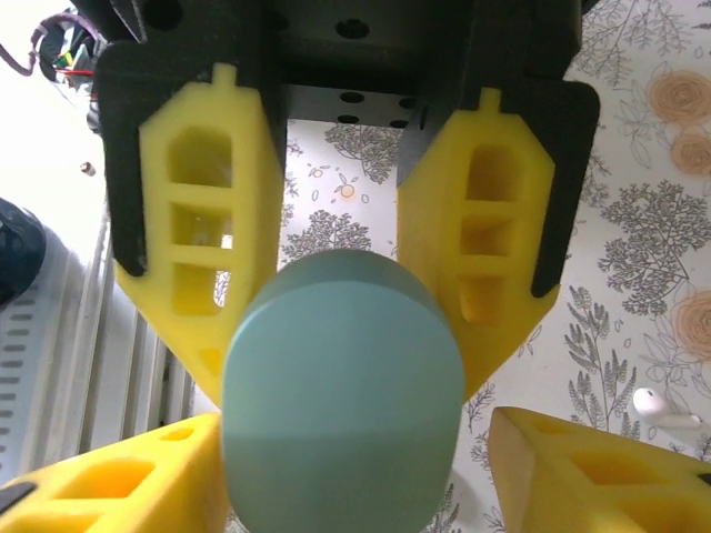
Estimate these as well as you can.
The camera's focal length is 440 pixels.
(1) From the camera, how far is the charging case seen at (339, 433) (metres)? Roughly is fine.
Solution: The camera is 0.07 metres from the charging case seen at (339, 433).
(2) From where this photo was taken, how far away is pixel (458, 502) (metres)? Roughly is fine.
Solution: The camera is 0.23 metres from pixel (458, 502).
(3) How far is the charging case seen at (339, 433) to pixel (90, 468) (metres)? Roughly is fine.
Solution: That's roughly 0.04 metres.
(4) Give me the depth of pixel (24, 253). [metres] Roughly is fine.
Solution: The depth is 0.29 metres.
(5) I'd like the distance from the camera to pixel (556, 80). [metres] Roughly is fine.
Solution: 0.07 metres.
